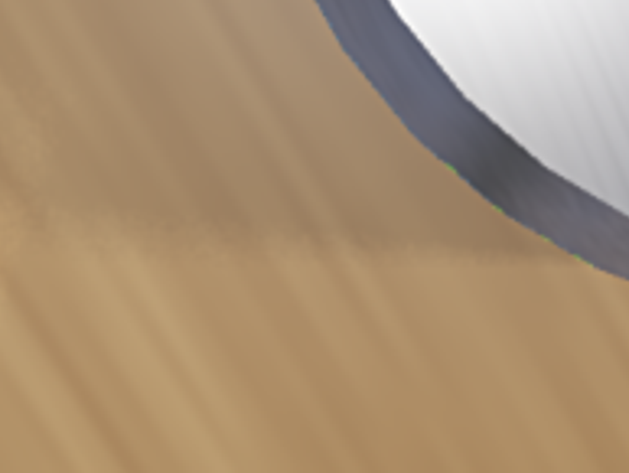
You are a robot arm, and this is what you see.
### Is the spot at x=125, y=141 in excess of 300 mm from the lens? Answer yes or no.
No.

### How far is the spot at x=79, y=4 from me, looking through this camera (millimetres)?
143

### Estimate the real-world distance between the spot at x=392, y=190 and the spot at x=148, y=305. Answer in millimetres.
22

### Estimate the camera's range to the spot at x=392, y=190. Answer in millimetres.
144

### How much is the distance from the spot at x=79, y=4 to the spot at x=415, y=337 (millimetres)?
38

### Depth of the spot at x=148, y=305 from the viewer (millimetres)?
146

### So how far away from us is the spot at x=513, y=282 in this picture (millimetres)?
145

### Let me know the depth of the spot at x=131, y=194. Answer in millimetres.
145

